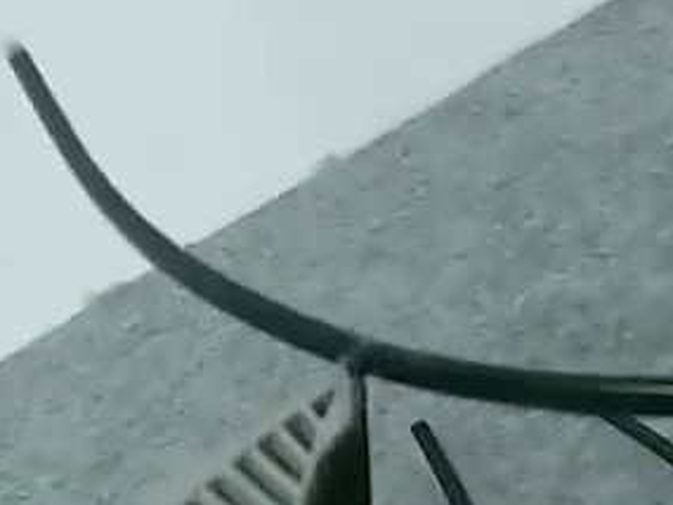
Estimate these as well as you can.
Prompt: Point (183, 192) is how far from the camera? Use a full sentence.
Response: Point (183, 192) is at a depth of 493 millimetres.

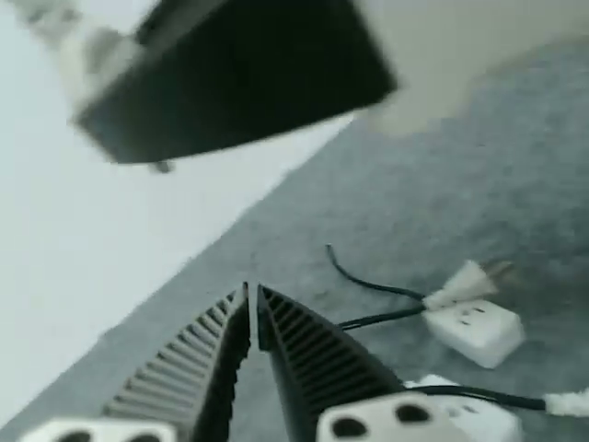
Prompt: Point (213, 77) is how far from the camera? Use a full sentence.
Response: Point (213, 77) is at a depth of 52 millimetres.

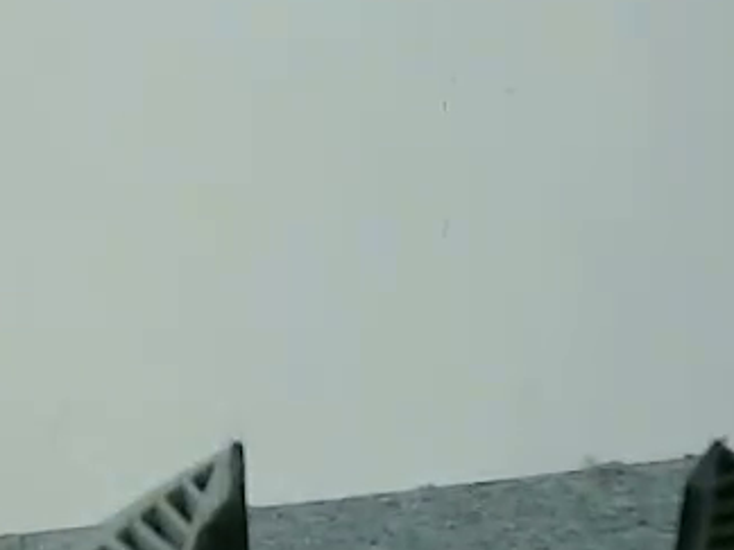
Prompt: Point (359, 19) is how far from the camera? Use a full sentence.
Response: Point (359, 19) is at a depth of 423 millimetres.

